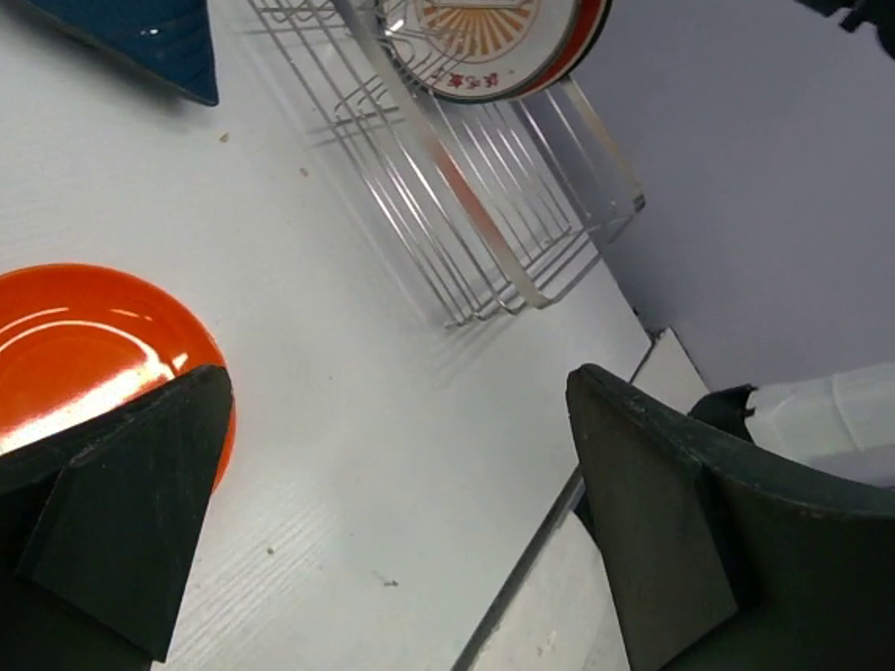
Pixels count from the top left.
Keeping the gripper fixed, which way in the image must the orange plate at pixel (46, 348) be moved to line up with it: left or right?
[A] right
[B] left
A
Does pushing the gripper 200 mm ahead make its fingertips overshoot the orange plate at pixel (46, 348)?
[A] No
[B] Yes
B
